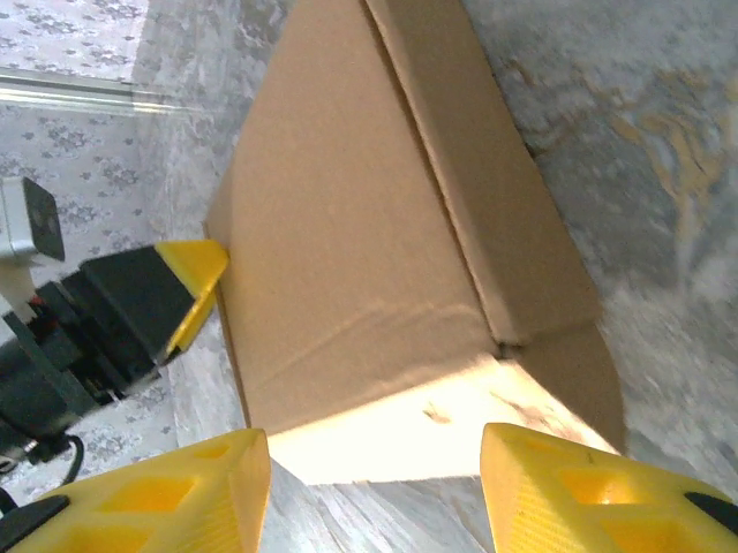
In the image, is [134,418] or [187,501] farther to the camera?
[134,418]

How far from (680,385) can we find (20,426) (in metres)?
0.27

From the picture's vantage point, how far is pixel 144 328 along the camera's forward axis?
218mm

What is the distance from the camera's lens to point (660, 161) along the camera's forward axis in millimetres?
106

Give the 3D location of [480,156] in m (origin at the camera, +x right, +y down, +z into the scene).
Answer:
(0.029, -0.032, 0.117)

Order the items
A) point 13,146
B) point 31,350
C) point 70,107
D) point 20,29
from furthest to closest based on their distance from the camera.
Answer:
point 70,107 → point 13,146 → point 20,29 → point 31,350

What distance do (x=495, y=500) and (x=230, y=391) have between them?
37.9 cm

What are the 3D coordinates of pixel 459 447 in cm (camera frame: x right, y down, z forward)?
(2.9, 5.5, 14.5)

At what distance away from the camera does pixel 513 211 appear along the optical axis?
0.381ft

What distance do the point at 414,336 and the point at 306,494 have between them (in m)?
0.23

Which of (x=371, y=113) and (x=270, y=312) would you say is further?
(x=270, y=312)

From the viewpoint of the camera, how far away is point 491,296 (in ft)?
0.33

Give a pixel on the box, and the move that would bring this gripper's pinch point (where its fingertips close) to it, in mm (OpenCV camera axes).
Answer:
[347, 230], offset (-8, -50, 52)

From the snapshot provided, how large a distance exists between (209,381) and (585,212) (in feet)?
1.49

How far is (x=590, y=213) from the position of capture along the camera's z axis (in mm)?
121

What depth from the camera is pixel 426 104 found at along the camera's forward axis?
11.3 centimetres

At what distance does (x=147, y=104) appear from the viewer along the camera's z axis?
60.8cm

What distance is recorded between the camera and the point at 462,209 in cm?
10.6
